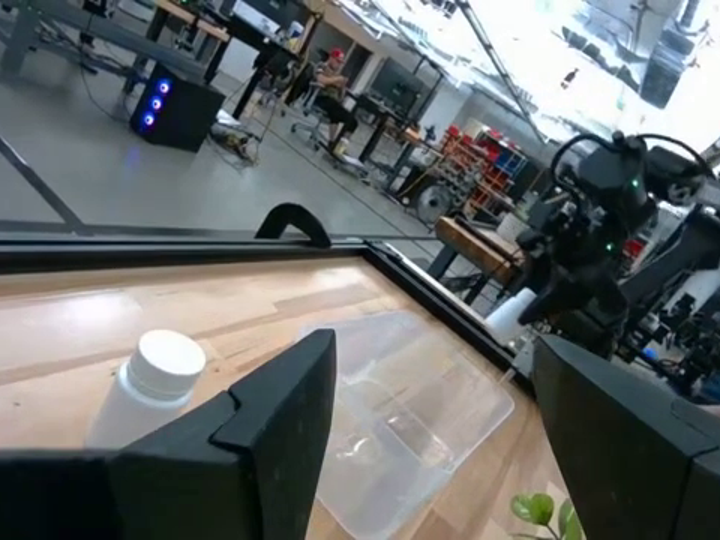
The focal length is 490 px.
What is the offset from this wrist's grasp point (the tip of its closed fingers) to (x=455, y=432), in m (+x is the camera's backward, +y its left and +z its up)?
(-0.393, -0.082, -0.151)

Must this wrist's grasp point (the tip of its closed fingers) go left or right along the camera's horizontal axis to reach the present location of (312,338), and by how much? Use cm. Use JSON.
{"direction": "left", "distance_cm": 2.8}

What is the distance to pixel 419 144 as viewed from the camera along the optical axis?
4.592 metres

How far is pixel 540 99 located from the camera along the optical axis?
423.9 centimetres

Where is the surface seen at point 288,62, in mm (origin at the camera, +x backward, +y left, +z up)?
(-4043, 576, 1703)

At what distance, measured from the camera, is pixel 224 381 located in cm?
38.3

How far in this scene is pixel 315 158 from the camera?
5006 millimetres

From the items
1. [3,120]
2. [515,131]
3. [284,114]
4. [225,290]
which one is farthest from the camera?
[284,114]

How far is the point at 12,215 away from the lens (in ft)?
6.392

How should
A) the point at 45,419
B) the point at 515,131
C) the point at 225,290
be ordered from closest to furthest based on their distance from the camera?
the point at 45,419
the point at 225,290
the point at 515,131

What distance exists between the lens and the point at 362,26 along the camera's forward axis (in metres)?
4.673

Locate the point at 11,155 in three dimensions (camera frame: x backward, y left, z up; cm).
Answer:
(-231.5, 157.4, 51.9)

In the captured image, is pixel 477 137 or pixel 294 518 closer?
pixel 294 518

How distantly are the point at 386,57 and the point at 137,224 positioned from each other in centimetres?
321.5

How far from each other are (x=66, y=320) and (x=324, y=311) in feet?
0.929

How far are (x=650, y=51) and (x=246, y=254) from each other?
4.274 m

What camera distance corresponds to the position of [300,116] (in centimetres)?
488.8

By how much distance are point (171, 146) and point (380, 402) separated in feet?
11.276

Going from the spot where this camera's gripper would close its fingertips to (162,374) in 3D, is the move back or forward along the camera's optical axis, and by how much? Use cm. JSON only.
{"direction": "forward", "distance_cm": 14.7}

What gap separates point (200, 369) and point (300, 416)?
0.208m

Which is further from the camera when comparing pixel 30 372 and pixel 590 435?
pixel 30 372

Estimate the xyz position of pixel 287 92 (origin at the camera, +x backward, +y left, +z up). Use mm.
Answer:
(-4646, 675, 1673)

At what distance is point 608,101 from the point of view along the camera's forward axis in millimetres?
4043

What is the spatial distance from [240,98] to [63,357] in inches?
169.29

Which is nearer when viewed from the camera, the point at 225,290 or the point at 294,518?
the point at 294,518

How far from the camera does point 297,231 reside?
759mm

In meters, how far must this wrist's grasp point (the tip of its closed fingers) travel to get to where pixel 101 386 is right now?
0.282
